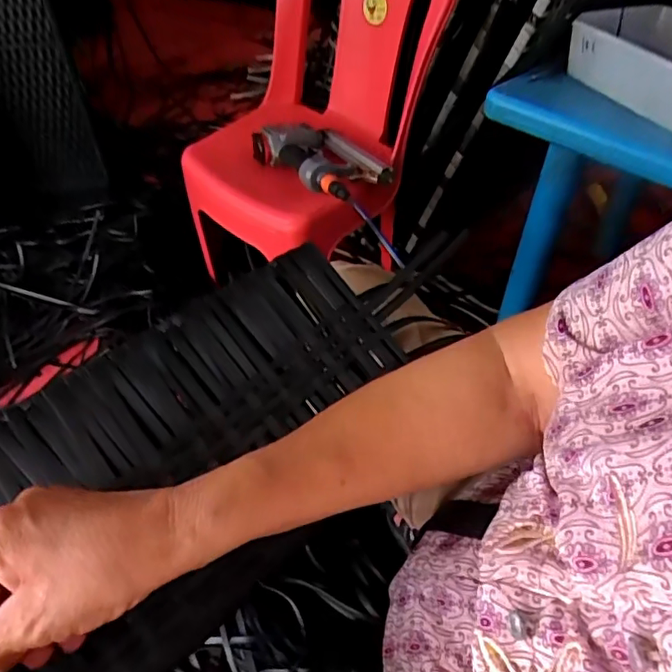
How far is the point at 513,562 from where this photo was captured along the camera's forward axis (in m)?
0.269

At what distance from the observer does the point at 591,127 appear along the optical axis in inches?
29.38

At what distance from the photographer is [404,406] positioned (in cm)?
31.7

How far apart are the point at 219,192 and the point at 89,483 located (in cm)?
68.4

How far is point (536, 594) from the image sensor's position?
0.256 meters

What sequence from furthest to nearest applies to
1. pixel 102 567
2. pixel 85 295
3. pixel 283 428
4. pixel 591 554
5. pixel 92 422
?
pixel 85 295, pixel 283 428, pixel 92 422, pixel 102 567, pixel 591 554

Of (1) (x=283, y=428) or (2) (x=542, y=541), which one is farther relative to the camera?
(1) (x=283, y=428)

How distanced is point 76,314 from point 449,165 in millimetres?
782

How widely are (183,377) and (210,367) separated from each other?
0.021m

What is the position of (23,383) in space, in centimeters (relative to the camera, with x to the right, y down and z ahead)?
(-60.3, 9.2, 106.4)

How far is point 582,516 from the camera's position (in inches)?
9.08

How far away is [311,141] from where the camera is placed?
97.3 cm

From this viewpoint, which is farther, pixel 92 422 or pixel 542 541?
pixel 92 422

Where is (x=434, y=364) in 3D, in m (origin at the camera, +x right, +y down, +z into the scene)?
(0.060, 0.017, 0.337)

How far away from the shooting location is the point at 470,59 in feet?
2.852

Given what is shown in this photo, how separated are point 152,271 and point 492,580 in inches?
41.98

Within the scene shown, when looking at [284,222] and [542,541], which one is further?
[284,222]

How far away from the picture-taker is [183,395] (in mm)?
390

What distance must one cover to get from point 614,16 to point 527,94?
18.7 cm

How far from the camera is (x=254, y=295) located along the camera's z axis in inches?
17.05

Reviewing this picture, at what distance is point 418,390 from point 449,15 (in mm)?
674

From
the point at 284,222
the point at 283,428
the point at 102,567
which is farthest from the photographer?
the point at 284,222

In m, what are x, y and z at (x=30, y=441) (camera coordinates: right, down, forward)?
(-0.191, 0.066, 0.345)
